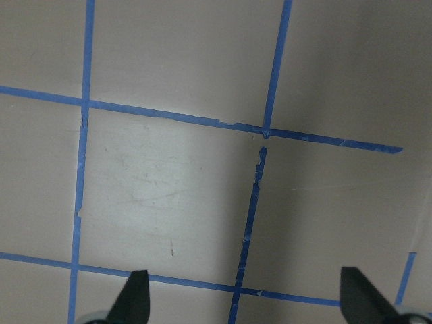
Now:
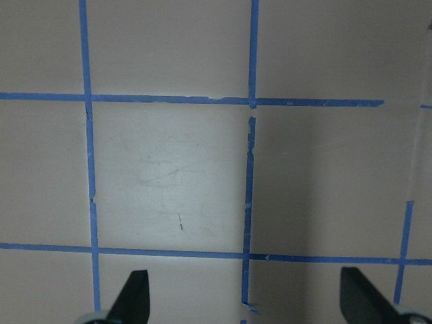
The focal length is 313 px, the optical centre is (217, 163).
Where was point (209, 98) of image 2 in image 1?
[220, 122]
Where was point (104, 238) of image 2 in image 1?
[86, 255]
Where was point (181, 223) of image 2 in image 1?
[172, 248]
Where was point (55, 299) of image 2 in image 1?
[25, 313]
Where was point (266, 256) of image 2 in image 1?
[259, 291]
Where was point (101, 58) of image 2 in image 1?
[106, 61]
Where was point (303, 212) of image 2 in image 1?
[303, 251]
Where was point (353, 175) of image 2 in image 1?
[359, 220]
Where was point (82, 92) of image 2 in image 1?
[79, 96]
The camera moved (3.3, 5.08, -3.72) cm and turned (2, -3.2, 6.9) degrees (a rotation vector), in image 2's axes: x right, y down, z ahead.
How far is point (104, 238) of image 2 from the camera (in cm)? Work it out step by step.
In image 1: (86, 255)
Lens distortion: small
Without the rotation = (86, 255) rotated by (-2, 3.2, -6.9) degrees = (117, 279)
Parallax in y = 279 − 238 = 41 px
Pixels from centre = 279 − 163 = 116 px
Depth = (focal length × move down − pixels from centre × move ahead) / parallax = (313 × 5.08 − 116 × (-3.72)) / 41 = (1590.04 − (-431.52)) / 41 = 2021.56 / 41 = 49.3 cm
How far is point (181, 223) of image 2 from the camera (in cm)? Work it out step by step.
In image 1: (172, 248)
Lens distortion: small
Without the rotation = (172, 248) rotated by (-2, 3.2, -6.9) degrees = (201, 263)
Parallax in y = 263 − 223 = 40 px
Pixels from centre = 263 − 163 = 100 px
Depth = (focal length × move down − pixels from centre × move ahead) / parallax = (313 × 5.08 − 100 × (-3.72)) / 40 = (1590.04 − (-372)) / 40 = 1962.04 / 40 = 49.1 cm
